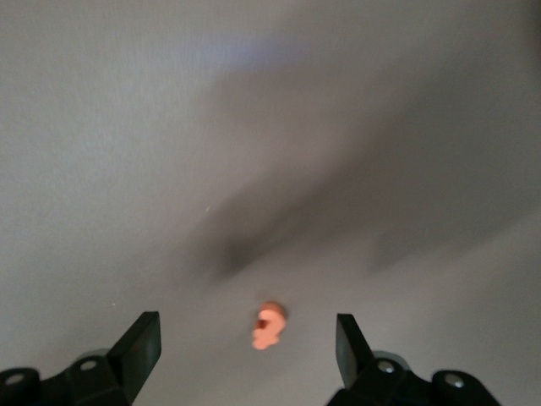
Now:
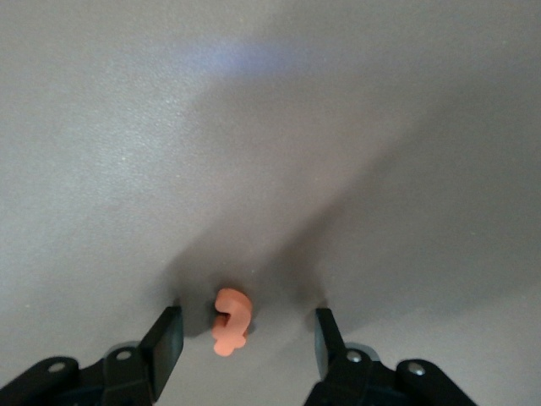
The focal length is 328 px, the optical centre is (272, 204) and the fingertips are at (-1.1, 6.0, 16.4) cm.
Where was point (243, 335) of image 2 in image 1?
[276, 334]
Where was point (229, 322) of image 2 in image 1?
[266, 324]
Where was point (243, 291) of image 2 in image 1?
[277, 303]
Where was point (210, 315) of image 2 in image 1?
[251, 321]
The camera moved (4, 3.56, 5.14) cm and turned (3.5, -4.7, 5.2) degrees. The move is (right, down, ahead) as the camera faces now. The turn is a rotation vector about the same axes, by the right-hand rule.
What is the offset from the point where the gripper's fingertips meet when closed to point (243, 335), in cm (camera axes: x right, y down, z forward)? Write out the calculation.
In image 1: (276, 334)
Lens distortion: small
Corrected for the turn = (276, 334) rotated by (-3.5, 4.7, -5.2) degrees = (317, 356)
Shift in x = 317 - 243 = 74 px
Pixels from centre = 317 - 272 = 45 px
Depth = (focal length × move right - pixels from centre × move ahead) / shift = (328 × 4 - 45 × 5.14) / 74 = (1312 - 231.3) / 74 = 1080.7 / 74 = 14.6 cm
Right of the camera = (x - centre x) × depth / focal length = (243 - 272) × 14.6 / 328 = -1.3 cm
Down from the camera = (y - centre y) × depth / focal length = (335 - 204) × 14.6 / 328 = 5.8 cm
Offset = (right, down, depth) - fingertips = (-1.3, 5.8, 14.6) - (-1.1, 6.0, 16.4) = (-0.2, -0.2, -1.8) cm
Would the fingertips close on that exact spot? yes
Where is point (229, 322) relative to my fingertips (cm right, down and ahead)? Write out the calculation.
In image 1: (266, 324)
Lens distortion: small
Corrected for the turn = (266, 324) rotated by (-3.5, 4.7, -5.2) degrees = (305, 347)
Shift in x = 305 - 229 = 76 px
Pixels from centre = 305 - 272 = 33 px
Depth = (focal length × move right - pixels from centre × move ahead) / shift = (328 × 4 - 33 × 5.14) / 76 = (1312 - 169.62) / 76 = 1142.38 / 76 = 15.0 cm
Right of the camera = (x - centre x) × depth / focal length = (229 - 272) × 15.0 / 328 = -2.0 cm
Down from the camera = (y - centre y) × depth / focal length = (322 - 204) × 15.0 / 328 = 5.4 cm
Offset = (right, down, depth) - fingertips = (-2.0, 5.4, 15.0) - (-1.1, 6.0, 16.4) = (-0.9, -0.6, -1.4) cm
Would the fingertips close on that exact spot? yes
